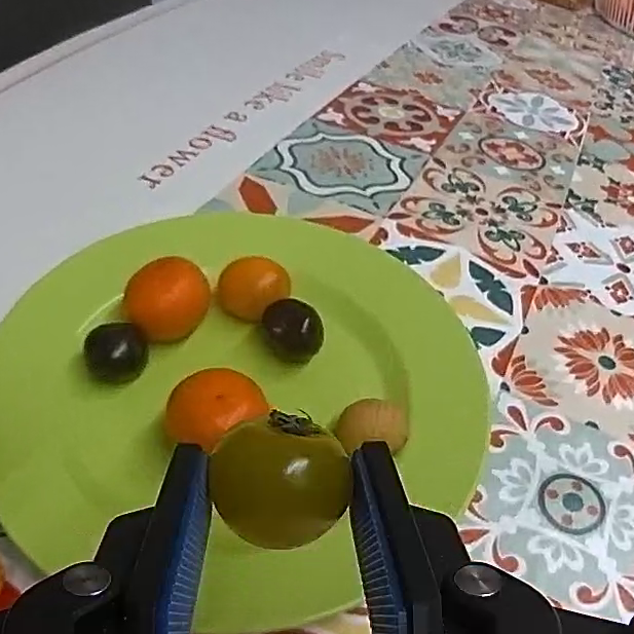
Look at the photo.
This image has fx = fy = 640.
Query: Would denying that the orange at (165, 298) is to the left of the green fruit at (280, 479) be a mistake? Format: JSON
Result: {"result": "yes"}
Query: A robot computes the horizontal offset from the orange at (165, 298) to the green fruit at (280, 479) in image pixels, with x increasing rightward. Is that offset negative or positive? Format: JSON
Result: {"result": "positive"}
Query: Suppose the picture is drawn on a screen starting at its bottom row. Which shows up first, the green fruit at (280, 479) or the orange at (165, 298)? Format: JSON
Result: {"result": "the green fruit"}
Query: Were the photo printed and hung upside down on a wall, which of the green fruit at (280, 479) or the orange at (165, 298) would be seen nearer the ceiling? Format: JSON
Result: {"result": "the green fruit"}
